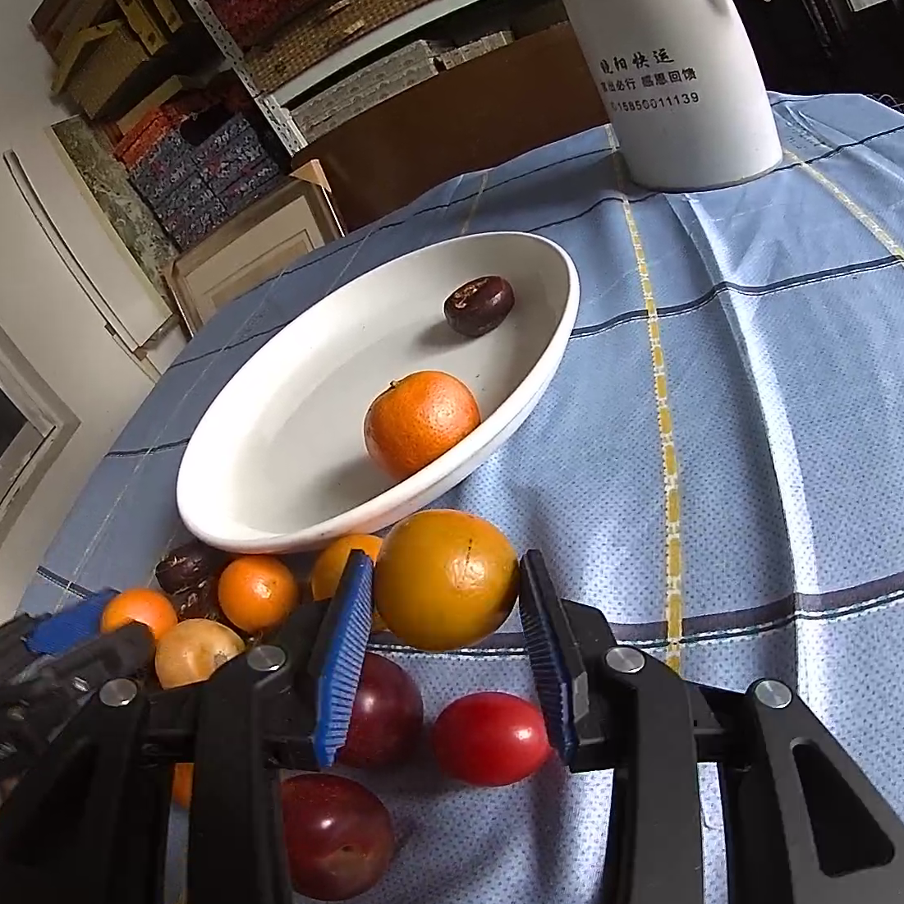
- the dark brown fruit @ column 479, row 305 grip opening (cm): 4.2
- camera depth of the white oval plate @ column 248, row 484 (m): 0.286
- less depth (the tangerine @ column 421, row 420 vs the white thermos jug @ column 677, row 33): tangerine
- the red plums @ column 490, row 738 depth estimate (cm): 11.3
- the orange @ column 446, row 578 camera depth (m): 0.108
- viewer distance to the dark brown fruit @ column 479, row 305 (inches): 10.9
